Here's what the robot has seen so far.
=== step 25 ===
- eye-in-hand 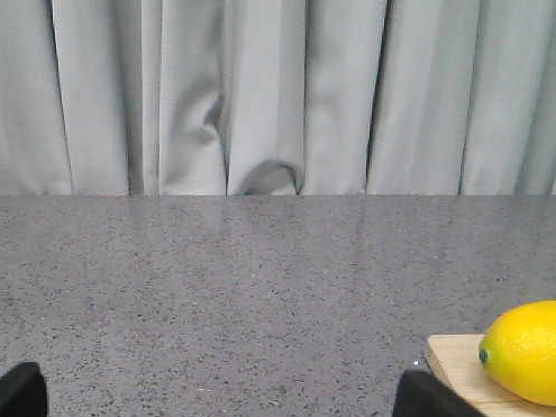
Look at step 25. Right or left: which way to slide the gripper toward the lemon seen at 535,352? right
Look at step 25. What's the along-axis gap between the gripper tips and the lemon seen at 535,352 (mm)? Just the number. 193
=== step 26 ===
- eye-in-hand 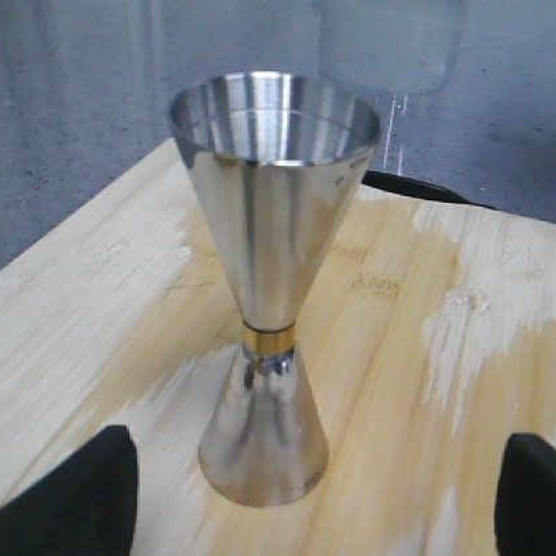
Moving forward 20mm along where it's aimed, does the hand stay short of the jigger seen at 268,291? Yes.
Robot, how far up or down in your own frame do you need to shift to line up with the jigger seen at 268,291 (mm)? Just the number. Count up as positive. 18
